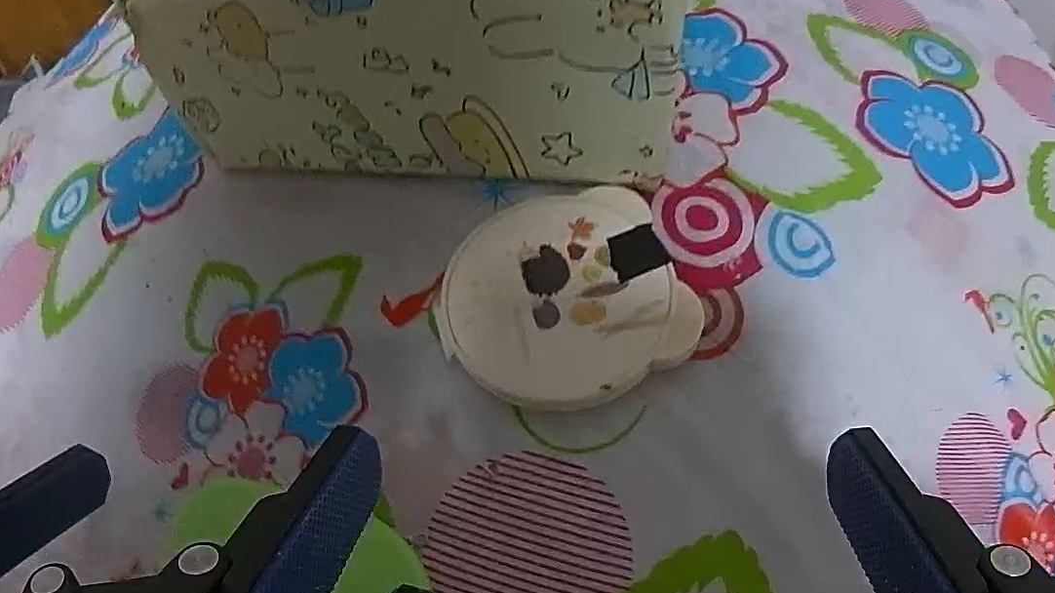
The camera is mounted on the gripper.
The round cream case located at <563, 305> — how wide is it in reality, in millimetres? Approximately 75 millimetres.
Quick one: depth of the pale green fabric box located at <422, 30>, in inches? That's 6.2 inches.
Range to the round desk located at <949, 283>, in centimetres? I'd say 19.6 centimetres.
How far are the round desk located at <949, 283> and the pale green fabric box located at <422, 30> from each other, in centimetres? 19.8 centimetres
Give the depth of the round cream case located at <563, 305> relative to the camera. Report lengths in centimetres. 18.3 centimetres from the camera.
